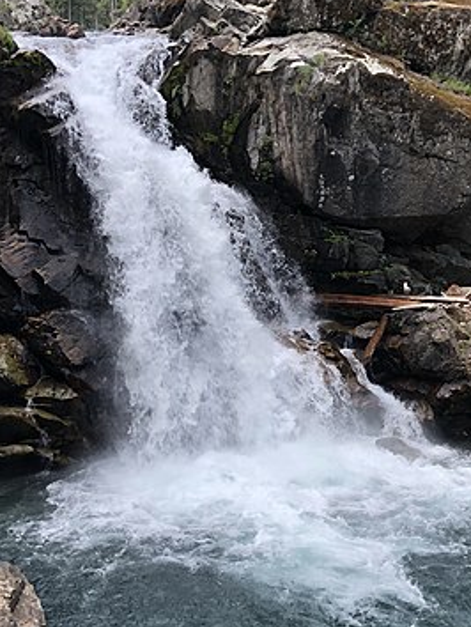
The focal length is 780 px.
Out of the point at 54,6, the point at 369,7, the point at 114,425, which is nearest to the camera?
the point at 114,425

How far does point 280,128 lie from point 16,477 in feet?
32.2

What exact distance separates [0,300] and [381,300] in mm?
8915

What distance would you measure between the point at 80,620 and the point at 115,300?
8435 millimetres

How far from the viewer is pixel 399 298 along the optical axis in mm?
19140

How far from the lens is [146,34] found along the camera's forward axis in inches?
994

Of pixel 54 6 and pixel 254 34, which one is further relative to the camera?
pixel 54 6

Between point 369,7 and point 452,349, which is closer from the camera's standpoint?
point 452,349

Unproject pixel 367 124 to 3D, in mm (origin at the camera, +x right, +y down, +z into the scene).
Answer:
(3054, -4324, 18241)

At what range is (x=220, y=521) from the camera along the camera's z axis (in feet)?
42.1

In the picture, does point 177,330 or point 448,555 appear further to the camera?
point 177,330

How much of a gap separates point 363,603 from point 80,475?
23.9ft

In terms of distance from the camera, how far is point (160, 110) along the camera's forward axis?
66.3 feet

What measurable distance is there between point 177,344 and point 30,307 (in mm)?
3213

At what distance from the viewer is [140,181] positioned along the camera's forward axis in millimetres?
18520

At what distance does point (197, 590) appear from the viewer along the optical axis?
420 inches

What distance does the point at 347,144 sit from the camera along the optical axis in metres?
18.3

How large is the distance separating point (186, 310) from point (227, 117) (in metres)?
5.07

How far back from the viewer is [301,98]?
18.3m

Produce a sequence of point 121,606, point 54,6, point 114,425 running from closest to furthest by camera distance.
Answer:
point 121,606 < point 114,425 < point 54,6

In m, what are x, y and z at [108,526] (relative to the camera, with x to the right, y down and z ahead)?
(-2.11, 3.57, 12.84)

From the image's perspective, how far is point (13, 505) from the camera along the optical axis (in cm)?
1403

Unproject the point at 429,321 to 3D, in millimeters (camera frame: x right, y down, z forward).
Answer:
(4357, 186, 17340)
